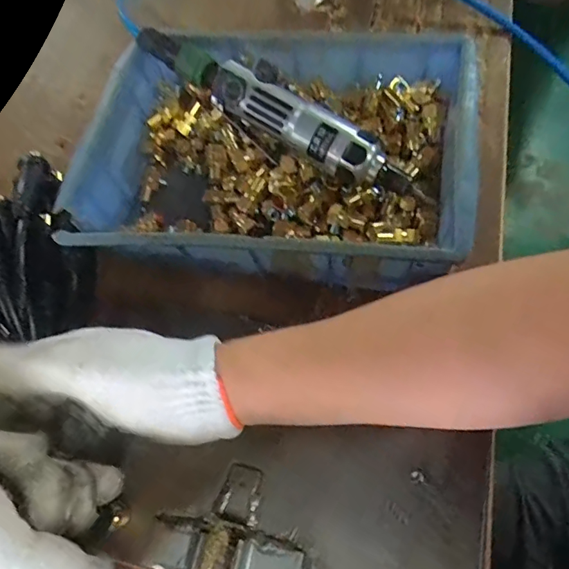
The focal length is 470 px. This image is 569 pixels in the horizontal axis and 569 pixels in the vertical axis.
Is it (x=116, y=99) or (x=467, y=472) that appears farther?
(x=116, y=99)

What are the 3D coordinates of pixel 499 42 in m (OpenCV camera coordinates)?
(0.215, -0.241, 0.472)

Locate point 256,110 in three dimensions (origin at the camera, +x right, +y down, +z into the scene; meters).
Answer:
(-0.022, -0.138, 0.377)

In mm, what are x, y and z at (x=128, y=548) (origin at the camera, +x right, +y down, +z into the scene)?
(-102, 173, 312)

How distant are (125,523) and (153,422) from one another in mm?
106

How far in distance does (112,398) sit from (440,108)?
0.331 meters

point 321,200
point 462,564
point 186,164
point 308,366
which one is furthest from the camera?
point 186,164

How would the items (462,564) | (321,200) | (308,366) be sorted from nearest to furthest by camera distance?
(308,366) → (462,564) → (321,200)

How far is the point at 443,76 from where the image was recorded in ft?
1.261

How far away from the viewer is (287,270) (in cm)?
37.7

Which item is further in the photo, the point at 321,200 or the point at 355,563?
the point at 321,200

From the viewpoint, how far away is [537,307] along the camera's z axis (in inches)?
9.35

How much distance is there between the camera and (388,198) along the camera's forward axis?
0.373 meters

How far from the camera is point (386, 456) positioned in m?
0.316

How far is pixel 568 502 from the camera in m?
0.422

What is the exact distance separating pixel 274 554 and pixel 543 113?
1177 mm

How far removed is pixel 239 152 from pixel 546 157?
1124 mm

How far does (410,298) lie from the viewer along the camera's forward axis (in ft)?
0.893

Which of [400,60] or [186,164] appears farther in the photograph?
[186,164]

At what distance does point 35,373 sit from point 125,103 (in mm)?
263

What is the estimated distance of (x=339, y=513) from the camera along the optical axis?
0.310 meters

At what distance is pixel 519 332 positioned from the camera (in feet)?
0.796
